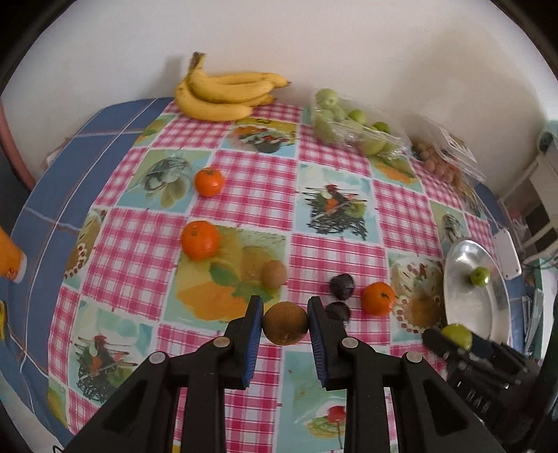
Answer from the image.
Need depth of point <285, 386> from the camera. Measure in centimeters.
around 16.5 centimeters
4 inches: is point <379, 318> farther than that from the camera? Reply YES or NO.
YES
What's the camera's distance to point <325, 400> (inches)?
around 6.4 inches
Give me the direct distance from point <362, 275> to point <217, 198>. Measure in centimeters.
around 19.5 centimeters
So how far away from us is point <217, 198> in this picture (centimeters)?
around 24.9 centimeters
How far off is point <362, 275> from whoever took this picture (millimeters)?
around 230 millimeters
